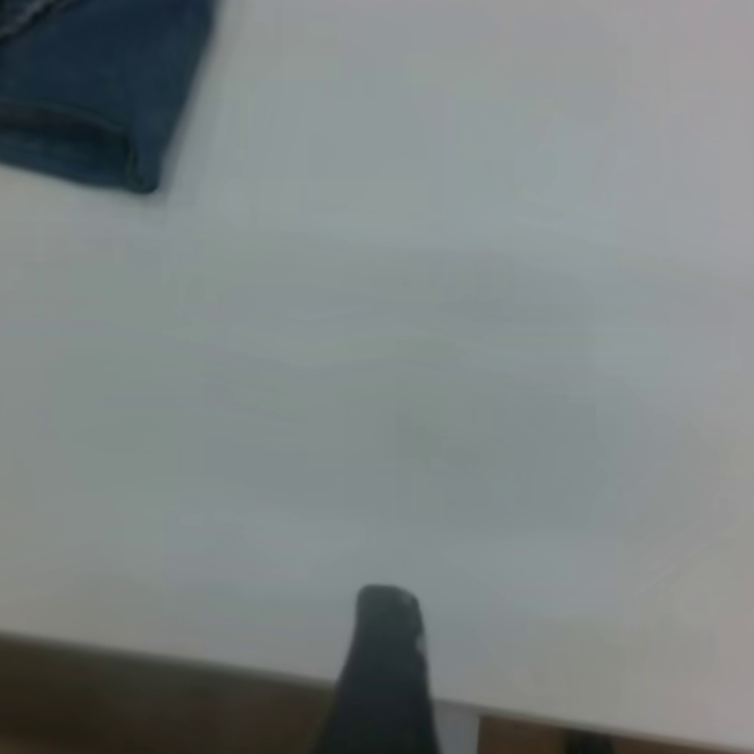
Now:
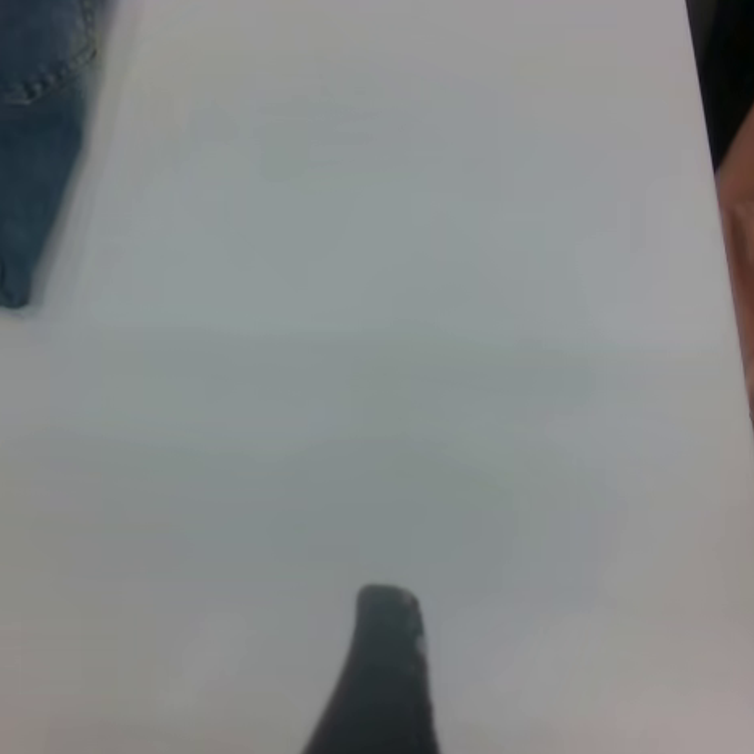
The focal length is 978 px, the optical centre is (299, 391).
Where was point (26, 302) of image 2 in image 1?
[155, 187]
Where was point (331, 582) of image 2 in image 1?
[446, 476]
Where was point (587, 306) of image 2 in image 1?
[730, 209]
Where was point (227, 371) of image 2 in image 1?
[351, 263]
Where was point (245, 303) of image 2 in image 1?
[371, 195]
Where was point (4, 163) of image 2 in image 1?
[136, 45]
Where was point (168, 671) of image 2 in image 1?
[284, 549]
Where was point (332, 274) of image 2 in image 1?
[461, 168]
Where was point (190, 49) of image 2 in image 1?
out of view
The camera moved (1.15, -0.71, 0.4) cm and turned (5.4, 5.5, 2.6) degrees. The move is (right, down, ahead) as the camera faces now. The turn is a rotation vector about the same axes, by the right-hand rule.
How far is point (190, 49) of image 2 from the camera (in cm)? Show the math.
In image 1: out of view, so can't triangulate
Depth ≈ 57.2 cm
